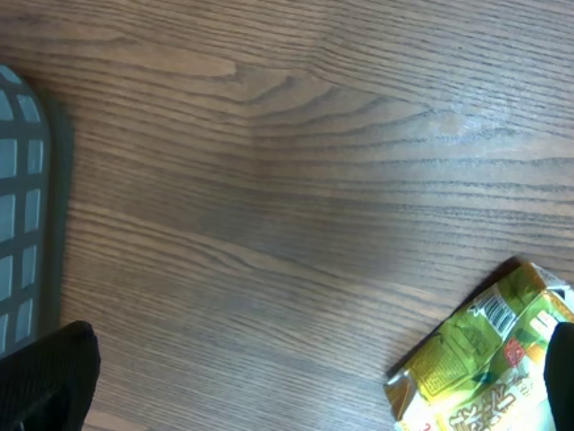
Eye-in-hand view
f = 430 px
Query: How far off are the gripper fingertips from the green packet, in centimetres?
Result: 20.4 centimetres from the fingertips.
